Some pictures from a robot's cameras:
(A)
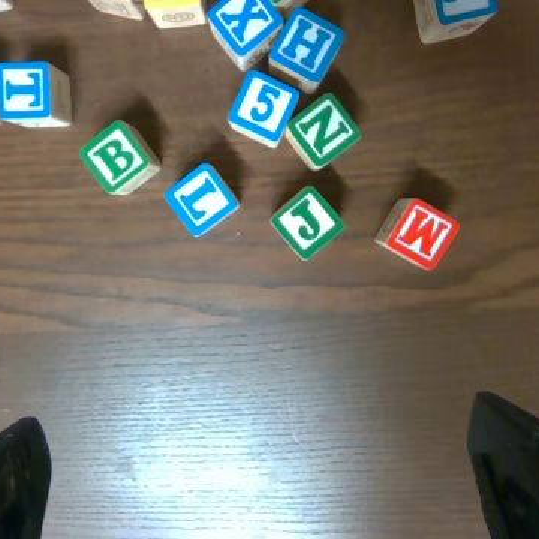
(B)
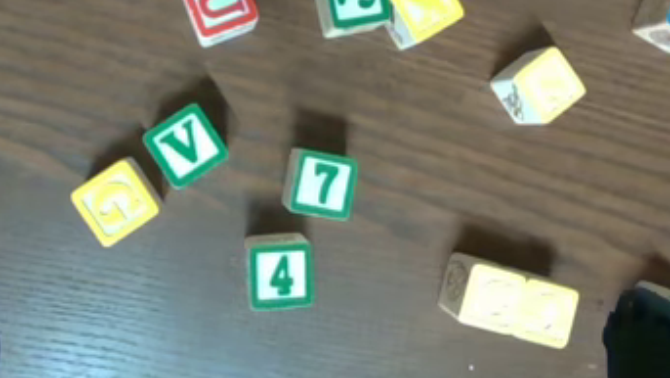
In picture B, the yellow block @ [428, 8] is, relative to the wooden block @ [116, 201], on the right.
